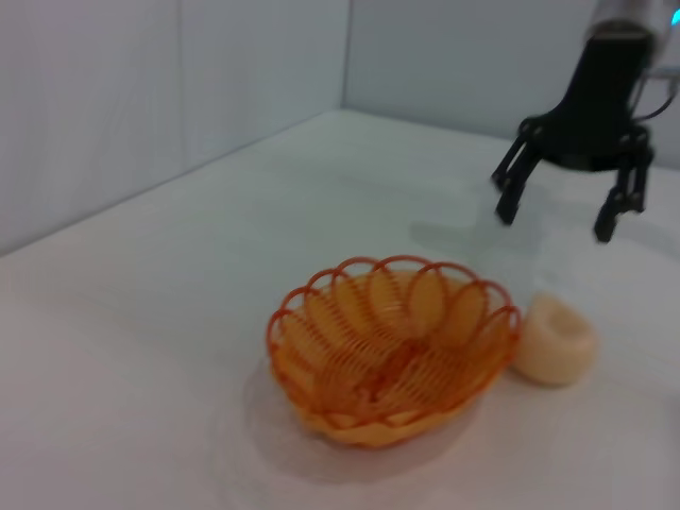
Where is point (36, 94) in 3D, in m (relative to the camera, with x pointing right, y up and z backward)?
(-0.226, 0.125, -0.498)

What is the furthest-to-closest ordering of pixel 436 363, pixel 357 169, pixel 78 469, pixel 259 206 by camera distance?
pixel 357 169 → pixel 259 206 → pixel 436 363 → pixel 78 469

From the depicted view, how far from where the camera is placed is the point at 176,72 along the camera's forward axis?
636 millimetres

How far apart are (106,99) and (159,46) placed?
0.260ft

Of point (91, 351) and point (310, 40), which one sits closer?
point (91, 351)

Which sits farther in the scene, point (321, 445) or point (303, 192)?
point (303, 192)

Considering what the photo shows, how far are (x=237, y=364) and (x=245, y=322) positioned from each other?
50 millimetres

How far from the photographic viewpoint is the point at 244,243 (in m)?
0.564

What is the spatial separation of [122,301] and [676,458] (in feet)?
1.208

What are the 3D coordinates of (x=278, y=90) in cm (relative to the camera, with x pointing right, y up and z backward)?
(-6.8, 21.2, -82.2)

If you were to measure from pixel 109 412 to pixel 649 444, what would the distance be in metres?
0.311

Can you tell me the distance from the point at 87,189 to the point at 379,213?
27.5 cm

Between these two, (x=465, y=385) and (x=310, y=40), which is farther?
(x=310, y=40)

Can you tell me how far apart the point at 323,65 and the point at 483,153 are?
10.04 inches

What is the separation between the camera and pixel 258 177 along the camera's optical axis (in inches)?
27.88

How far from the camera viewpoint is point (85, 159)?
1.845 feet

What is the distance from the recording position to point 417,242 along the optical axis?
23.60 inches

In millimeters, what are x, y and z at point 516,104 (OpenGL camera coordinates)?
(254, 212, -901)

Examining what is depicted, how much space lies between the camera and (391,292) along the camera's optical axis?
1.461 ft

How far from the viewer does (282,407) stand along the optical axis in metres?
0.379

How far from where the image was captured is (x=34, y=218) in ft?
1.742

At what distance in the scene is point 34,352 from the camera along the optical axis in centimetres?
40.4

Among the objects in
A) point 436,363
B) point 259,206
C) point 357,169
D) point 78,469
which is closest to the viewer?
point 78,469
